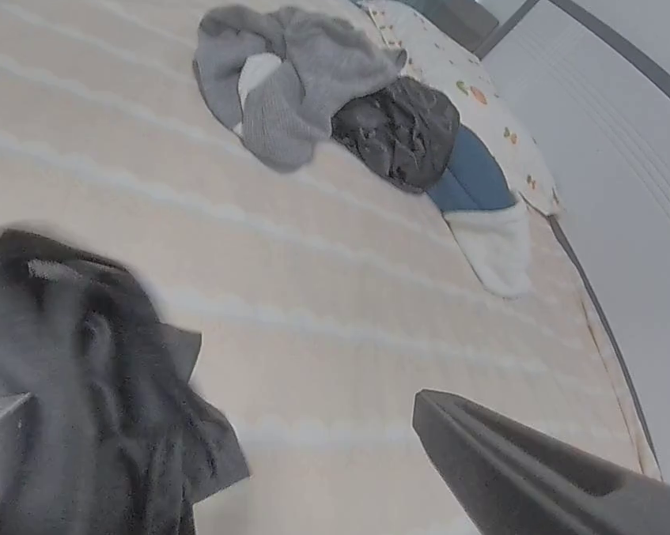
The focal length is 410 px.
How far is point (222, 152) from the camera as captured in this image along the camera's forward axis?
326 millimetres

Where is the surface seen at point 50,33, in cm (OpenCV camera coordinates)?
(-23.1, -19.5, 25.1)

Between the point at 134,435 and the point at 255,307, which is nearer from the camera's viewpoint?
the point at 134,435

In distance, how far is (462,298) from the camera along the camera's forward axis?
47.8 centimetres

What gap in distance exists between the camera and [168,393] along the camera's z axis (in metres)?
0.185

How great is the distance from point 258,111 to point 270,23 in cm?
15.0

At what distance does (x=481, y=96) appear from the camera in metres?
0.811

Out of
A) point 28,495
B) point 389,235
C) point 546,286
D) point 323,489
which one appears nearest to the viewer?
point 28,495

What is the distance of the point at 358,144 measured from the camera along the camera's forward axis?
19.20 inches

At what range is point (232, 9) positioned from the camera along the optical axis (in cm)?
40.0

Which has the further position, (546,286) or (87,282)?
(546,286)

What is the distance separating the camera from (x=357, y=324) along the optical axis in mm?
332

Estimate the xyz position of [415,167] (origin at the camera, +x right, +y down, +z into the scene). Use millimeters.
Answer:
(103, -120, 511)

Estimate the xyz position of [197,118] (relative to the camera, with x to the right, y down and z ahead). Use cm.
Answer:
(-11.6, -12.8, 32.6)

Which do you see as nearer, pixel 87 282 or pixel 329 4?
pixel 87 282

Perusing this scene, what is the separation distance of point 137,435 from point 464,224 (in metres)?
0.469

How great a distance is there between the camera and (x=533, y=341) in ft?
1.832

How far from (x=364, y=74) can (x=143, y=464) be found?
386mm

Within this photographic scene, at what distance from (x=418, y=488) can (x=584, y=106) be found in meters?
1.057

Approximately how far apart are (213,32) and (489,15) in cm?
135.1

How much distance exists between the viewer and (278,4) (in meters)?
0.656

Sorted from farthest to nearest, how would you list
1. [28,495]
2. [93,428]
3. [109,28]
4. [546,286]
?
[546,286] > [109,28] > [93,428] > [28,495]

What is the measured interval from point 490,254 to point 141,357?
0.458 m
